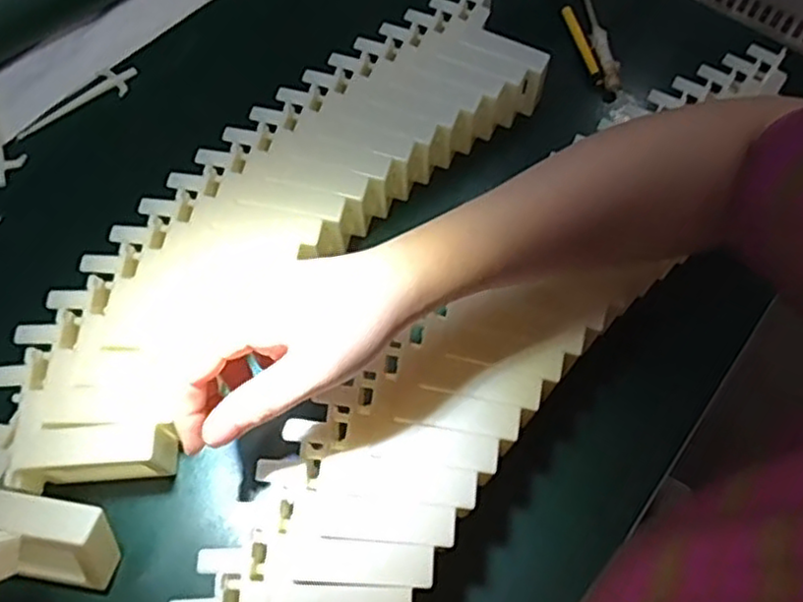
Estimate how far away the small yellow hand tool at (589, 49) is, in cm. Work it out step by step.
Opposite edges: (566, 5), (609, 101)
Real size across the view ≈ 9.4 cm
Size in the image = √((609 − 566)² + (101 − 5)²) = 105 px
Focal length ≈ 690 px
Distance = focal length × real size ÷ size in the image = 690 × 9.4 ÷ 105 = 61.8 cm
